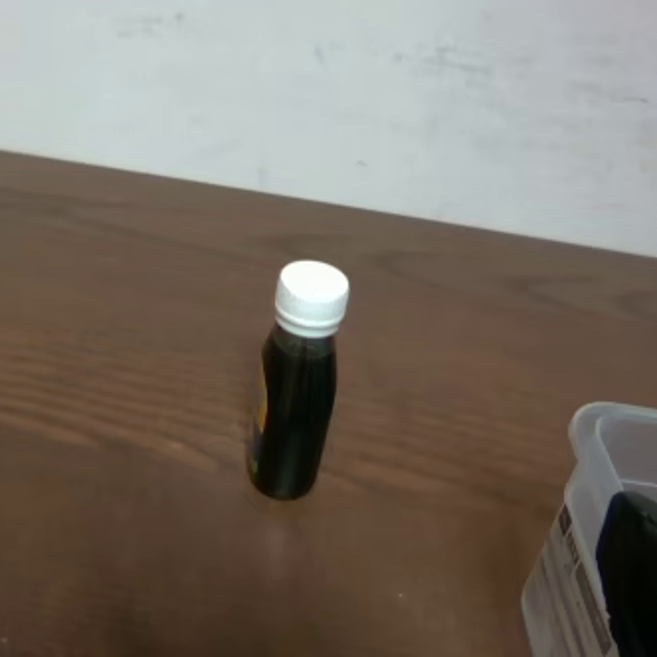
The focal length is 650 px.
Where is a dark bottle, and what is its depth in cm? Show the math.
Pixel: (311, 291)
Edges: (260, 374), (335, 385)
Size in pixels = sqrt((335 - 260)^2 + (385 - 374)^2) = 76 px
Actual size ≈ 3.3 cm
Depth = focal length * actual size / size in pixels = 650 * 3.3 / 76 = 28.2 cm
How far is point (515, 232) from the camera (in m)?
0.615
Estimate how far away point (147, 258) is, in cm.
49.0
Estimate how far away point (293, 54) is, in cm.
55.3
